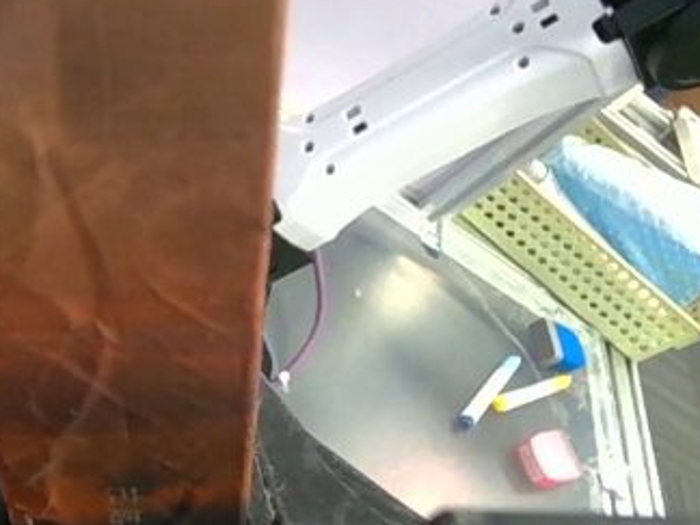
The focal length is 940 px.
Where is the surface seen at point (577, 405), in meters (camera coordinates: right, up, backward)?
(0.207, -0.134, -0.941)

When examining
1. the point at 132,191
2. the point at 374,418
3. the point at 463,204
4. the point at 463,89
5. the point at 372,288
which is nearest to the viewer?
the point at 132,191

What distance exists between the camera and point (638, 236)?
1.03 m

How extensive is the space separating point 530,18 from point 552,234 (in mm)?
524

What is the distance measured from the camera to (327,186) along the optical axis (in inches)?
19.96

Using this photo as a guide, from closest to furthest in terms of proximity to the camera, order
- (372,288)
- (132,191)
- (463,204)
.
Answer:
(132,191), (372,288), (463,204)

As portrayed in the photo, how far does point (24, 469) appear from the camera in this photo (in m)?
0.07

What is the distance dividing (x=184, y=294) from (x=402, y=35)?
788mm

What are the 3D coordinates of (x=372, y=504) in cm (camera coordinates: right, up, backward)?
(0.2, -2.2, -8.7)

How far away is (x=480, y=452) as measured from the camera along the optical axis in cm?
80.0

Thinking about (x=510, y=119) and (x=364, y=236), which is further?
(x=364, y=236)

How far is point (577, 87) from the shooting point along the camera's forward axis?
480 millimetres

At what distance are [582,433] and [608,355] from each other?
145mm

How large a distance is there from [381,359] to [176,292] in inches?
28.34

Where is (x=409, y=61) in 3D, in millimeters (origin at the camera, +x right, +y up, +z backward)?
(29, 106, -505)

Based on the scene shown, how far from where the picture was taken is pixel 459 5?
802mm

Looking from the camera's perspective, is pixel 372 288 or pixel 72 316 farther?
pixel 372 288

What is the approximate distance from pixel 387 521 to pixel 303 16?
0.78 m

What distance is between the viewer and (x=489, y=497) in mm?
776

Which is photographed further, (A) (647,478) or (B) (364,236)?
(A) (647,478)

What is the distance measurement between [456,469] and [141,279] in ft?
2.40

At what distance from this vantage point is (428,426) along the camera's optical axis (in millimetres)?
773

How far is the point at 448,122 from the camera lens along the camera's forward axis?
1.611 ft
